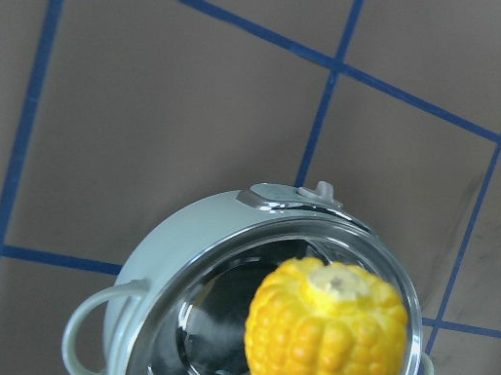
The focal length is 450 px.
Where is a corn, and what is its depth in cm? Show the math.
Position in the image: (327, 325)
Edges: (248, 362), (402, 362)
Size in pixels = 402 − 248 = 154 px
Real size ≈ 4.4 cm
Distance = focal length × real size ÷ size in pixels = 450 × 4.4 ÷ 154 = 12.9 cm
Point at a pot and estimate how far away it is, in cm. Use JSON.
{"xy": [256, 223], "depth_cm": 30.6}
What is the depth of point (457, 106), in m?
0.504
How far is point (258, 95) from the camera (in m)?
0.417
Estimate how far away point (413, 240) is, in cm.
52.1
